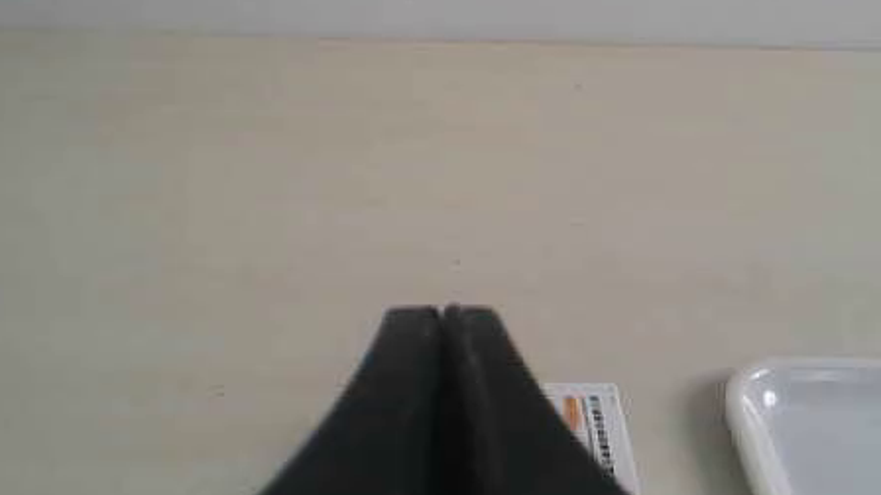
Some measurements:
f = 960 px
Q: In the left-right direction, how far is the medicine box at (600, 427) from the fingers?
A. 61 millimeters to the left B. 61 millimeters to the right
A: B
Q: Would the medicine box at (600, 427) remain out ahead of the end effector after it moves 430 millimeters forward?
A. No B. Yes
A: A
